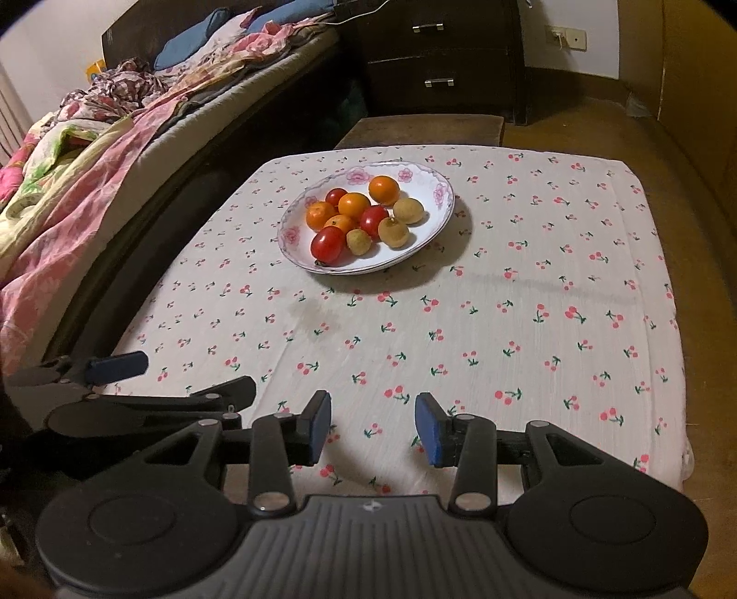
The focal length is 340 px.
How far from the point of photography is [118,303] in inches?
14.81

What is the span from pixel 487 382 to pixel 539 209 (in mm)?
207

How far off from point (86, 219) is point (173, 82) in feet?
3.744

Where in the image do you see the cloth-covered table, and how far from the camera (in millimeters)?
[506,322], 260 millimeters

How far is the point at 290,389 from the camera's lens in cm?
27.5

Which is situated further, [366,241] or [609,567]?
[366,241]

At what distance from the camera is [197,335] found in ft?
1.108

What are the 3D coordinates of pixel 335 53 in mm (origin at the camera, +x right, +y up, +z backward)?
(-112, 832, -829)

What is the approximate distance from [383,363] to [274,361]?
99 millimetres

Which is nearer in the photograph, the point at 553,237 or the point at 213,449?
the point at 213,449

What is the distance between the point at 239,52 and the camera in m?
0.559

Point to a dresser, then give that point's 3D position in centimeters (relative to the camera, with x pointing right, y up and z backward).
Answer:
[441, 60], at (21.9, 80.9, -82.7)

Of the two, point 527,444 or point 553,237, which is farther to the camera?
point 553,237

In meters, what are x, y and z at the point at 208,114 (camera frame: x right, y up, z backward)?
(-0.286, 0.360, -0.472)

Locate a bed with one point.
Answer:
(92,152)

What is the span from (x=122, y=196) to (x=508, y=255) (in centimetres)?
48.9

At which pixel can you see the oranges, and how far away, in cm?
(353,205), 34.7 cm

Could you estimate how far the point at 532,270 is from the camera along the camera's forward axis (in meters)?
0.280

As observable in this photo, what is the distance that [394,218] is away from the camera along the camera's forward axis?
31.5 centimetres

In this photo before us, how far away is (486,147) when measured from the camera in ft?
1.307

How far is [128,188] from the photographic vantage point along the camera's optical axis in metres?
0.366
